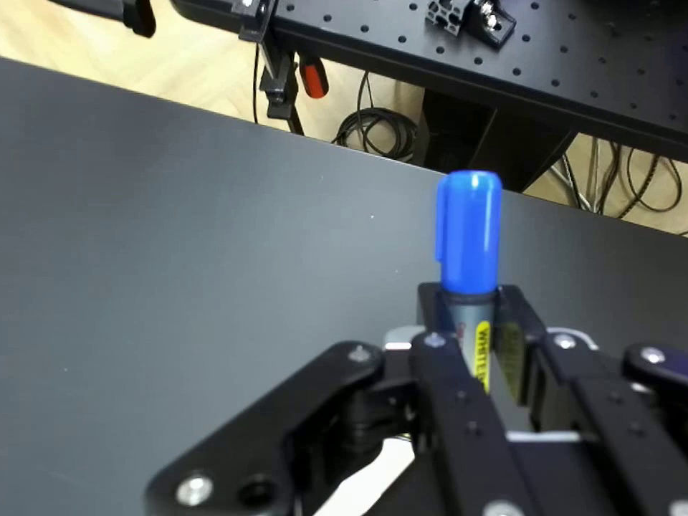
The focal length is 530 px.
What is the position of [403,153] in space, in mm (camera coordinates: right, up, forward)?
(146, 256, 1284)

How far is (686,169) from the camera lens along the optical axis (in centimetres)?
132.4

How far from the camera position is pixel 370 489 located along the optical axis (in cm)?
37.3

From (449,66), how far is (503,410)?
0.262 meters

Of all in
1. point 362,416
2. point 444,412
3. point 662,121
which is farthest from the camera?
point 662,121

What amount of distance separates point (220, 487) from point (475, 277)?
99 millimetres

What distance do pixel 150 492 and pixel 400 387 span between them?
56mm

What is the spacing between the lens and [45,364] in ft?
1.350

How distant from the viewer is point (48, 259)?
43.0 cm

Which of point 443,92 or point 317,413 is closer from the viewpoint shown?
point 317,413

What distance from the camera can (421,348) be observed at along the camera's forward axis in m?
0.124

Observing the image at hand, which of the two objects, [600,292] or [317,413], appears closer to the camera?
[317,413]

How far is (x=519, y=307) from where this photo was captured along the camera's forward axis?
148 mm

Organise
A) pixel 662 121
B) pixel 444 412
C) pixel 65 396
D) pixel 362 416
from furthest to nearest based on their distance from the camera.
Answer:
pixel 65 396
pixel 662 121
pixel 362 416
pixel 444 412

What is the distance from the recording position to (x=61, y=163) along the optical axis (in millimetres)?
447

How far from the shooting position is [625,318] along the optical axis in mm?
391

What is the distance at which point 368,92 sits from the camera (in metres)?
1.341

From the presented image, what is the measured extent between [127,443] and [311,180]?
0.241 metres

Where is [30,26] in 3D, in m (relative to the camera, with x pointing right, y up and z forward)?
(-0.831, 0.617, 1.462)

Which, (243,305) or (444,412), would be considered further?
(243,305)

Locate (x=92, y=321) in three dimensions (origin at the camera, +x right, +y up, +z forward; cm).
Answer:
(-19.2, -4.9, 41.7)

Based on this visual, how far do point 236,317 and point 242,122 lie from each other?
163 mm

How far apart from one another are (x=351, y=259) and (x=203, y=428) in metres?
0.166
